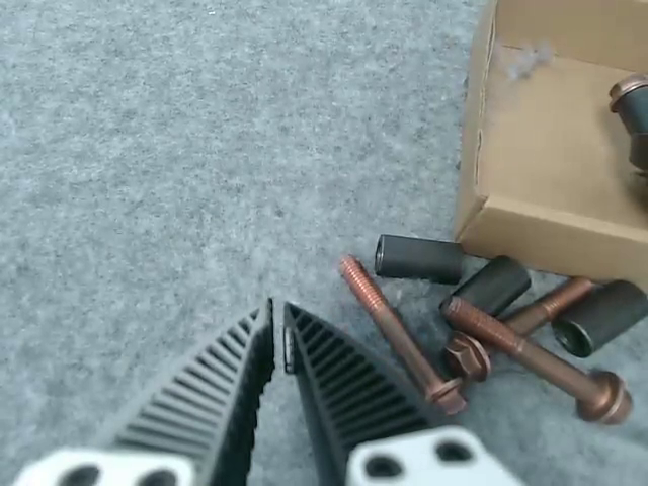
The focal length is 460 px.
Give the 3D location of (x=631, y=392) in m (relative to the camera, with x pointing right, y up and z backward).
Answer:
(0.112, -0.052, -0.166)

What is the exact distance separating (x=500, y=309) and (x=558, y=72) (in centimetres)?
15.4

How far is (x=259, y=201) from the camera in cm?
20.6

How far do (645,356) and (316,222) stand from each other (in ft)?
0.45

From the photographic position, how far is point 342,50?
0.25 metres

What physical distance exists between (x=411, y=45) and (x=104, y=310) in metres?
0.21

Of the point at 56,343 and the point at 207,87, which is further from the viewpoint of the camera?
the point at 207,87

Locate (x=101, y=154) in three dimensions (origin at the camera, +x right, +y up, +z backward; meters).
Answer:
(-0.106, 0.045, -0.219)

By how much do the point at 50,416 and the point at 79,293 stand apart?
47mm

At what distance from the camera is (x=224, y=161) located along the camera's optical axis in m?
0.22

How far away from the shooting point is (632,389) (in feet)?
0.55

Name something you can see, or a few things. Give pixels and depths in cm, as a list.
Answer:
- box (548,224): 16.3 cm

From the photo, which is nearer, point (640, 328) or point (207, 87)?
point (640, 328)

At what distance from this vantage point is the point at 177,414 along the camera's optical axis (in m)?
0.09

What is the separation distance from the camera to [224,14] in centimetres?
26.3

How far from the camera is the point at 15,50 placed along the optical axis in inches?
9.94

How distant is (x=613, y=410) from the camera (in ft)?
0.51
